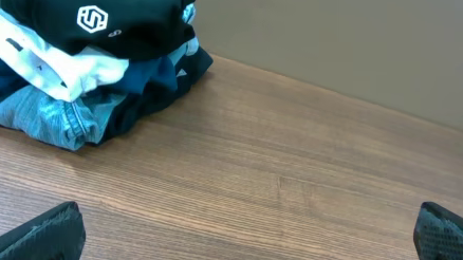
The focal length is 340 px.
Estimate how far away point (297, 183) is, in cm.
39.3
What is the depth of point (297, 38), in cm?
60.2
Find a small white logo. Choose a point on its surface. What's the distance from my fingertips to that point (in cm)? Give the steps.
Where the fingertips would meet: at (248, 219), depth ≈ 9.5 cm
Small white logo: at (93, 17), depth ≈ 27.0 cm
Forward = object depth - fingertip depth = 27.0 - 9.5 = 17.5 cm
Right of the fingertips ≈ -12.5 cm
Down from the fingertips ≈ -9.8 cm
Total distance = √(forward² + right² + down²) = √(17.5² + (-12.5)² + (-9.8)²) = 23.6 cm
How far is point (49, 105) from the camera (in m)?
0.294
